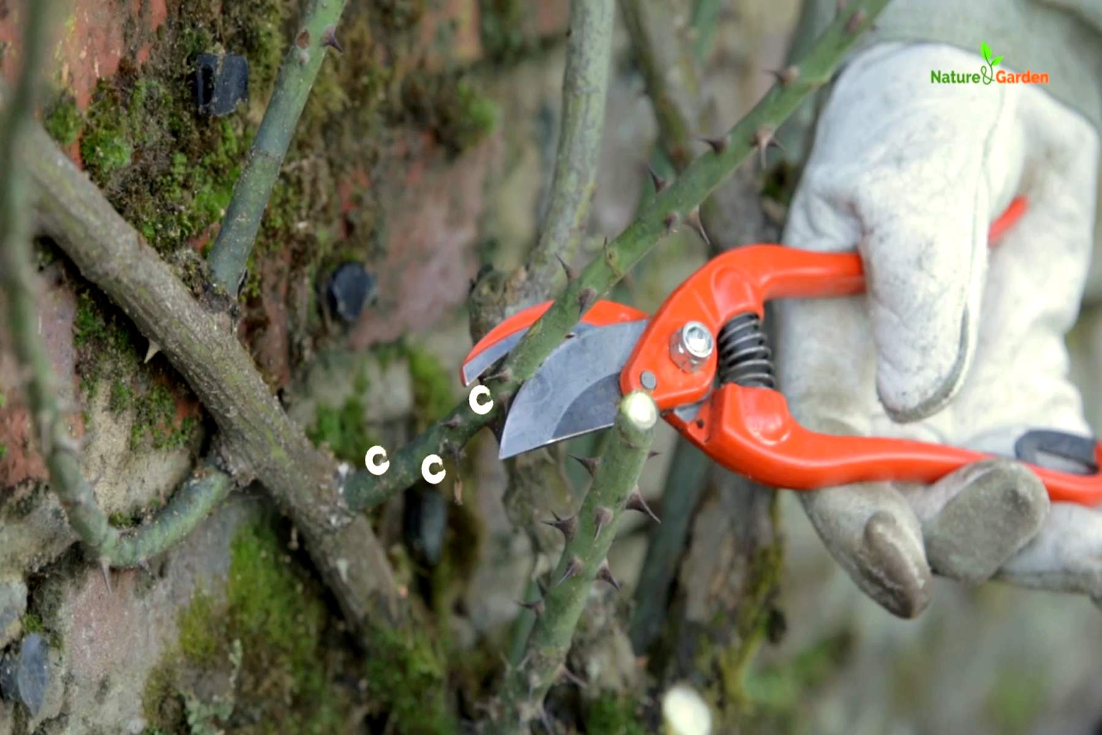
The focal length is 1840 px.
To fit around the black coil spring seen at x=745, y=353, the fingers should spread 1.4 centimetres.
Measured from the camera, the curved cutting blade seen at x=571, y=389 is 46.2 centimetres away.
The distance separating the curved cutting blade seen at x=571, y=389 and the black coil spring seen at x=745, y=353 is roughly 5.3 centimetres.
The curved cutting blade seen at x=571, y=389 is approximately 2.3 centimetres in width.
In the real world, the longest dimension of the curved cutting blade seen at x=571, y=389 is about 5.0 centimetres.
